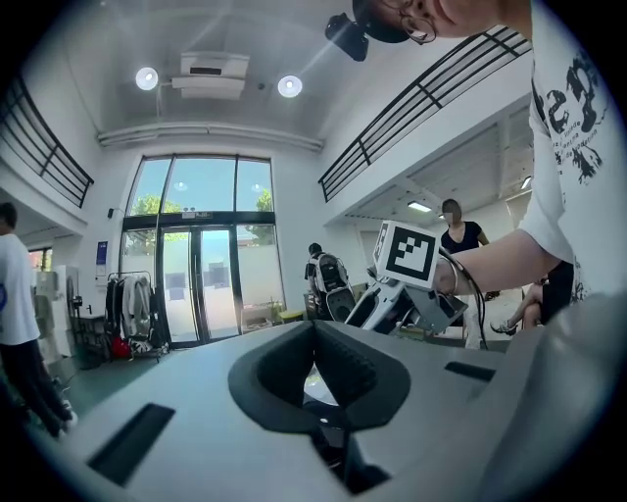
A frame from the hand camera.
In this image, the depth of the surface at [185, 268] is roughly 2.87 m.
The surface at [291, 280] has a depth from the camera of 3.86 m.
The surface at [415, 139] is at a depth of 1.95 m.
The direct distance between the surface at [291, 280] and the surface at [306, 154] works out to 4.54 m.
The camera is separated from the surface at [306, 154] by 5.00 m.
The distance between the lens and the surface at [266, 205] is 4.21 m.
In camera coordinates, the surface at [354, 128] has a depth of 3.41 m.
